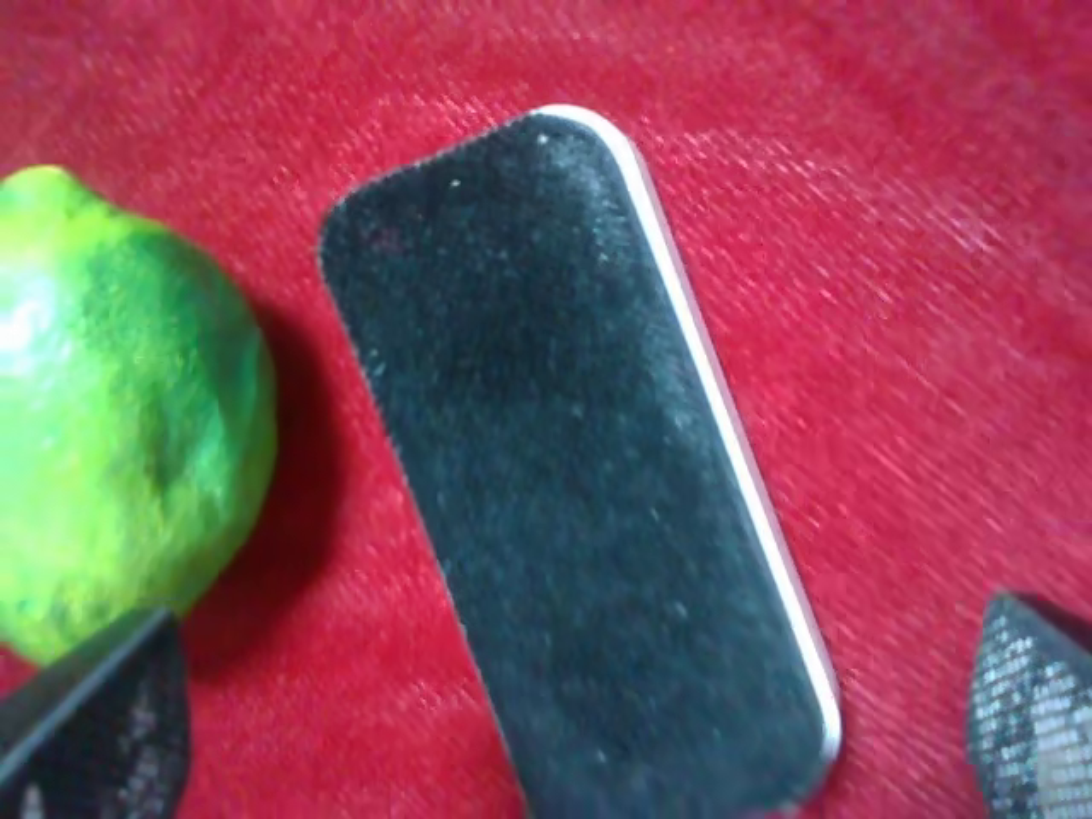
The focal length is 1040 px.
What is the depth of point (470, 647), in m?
0.182
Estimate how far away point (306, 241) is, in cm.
20.5
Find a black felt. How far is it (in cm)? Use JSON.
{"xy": [495, 282], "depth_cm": 17.7}
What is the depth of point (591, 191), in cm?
17.5
